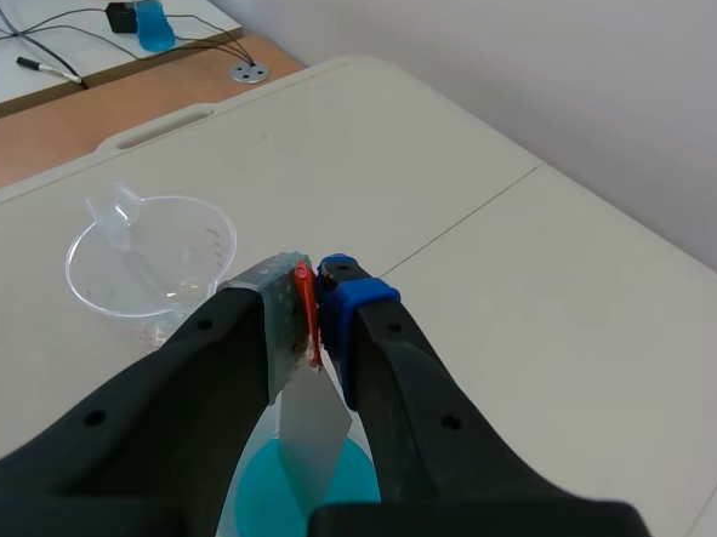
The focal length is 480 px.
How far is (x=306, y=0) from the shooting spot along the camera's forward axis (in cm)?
83.5

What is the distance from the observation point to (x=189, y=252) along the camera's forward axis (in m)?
0.328

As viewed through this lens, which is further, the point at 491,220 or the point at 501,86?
the point at 501,86

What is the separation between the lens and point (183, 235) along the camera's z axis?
1.041 feet

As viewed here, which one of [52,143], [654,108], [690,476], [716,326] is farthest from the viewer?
[52,143]

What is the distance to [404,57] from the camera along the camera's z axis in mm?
734

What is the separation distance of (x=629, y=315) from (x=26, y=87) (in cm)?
97.8

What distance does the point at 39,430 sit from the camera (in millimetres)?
289

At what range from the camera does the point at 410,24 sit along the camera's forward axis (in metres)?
0.693

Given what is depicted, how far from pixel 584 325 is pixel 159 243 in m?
0.317

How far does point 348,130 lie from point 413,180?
0.093 meters

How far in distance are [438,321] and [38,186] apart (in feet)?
1.171

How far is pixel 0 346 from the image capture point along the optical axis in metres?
0.319

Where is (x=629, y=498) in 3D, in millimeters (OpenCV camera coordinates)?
(167, 143, 291)

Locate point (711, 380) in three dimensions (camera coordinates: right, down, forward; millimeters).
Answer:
(259, 82, 344)

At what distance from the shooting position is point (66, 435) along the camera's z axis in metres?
0.060

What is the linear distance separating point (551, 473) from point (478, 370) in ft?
0.256

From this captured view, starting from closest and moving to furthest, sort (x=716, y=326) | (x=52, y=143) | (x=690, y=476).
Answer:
1. (x=690, y=476)
2. (x=716, y=326)
3. (x=52, y=143)

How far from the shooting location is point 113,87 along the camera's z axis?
856 millimetres

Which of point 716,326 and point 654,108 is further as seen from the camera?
point 654,108

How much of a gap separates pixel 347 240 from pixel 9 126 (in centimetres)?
71.1

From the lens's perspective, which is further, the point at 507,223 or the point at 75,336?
the point at 507,223

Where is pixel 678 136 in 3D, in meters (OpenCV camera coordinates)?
(0.342, -0.141, 0.498)
